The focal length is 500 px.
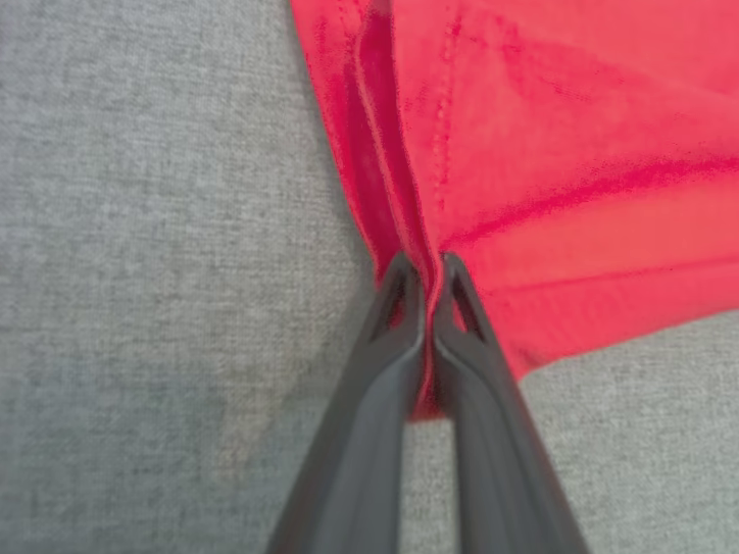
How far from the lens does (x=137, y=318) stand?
9.6cm

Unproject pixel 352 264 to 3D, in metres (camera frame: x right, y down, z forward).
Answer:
(-0.004, -0.003, 0.108)

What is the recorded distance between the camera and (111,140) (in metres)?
0.098

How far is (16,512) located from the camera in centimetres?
8.8

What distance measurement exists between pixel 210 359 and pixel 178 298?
0.043ft

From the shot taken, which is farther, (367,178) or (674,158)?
(674,158)

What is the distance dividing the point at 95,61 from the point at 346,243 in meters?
0.062

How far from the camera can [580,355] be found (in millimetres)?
121

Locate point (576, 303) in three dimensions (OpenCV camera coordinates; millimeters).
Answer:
(53, 7, 126)

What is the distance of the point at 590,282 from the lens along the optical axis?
0.422 ft

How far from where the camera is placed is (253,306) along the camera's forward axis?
0.101 metres

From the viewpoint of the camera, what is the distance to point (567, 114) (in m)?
0.129

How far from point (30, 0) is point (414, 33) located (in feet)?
0.264

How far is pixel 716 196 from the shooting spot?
0.146 m

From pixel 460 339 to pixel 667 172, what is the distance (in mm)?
103

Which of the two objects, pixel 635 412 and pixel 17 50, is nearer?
pixel 17 50

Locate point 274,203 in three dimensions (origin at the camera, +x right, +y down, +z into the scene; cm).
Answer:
(-2.0, -1.6, 10.5)

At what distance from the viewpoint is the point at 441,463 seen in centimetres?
10.8

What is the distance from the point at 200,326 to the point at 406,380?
0.146ft

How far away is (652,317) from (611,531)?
0.055 meters

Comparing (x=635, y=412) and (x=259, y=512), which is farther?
(x=635, y=412)
